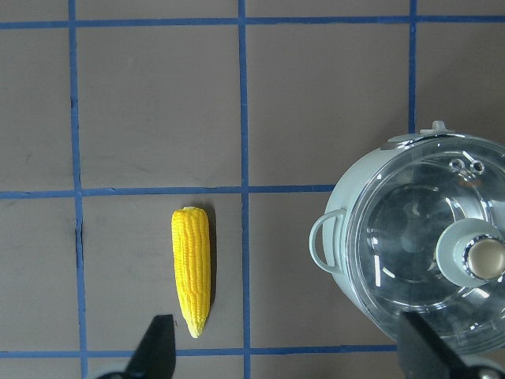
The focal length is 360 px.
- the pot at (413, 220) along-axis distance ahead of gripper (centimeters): 30
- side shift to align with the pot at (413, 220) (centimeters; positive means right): +19
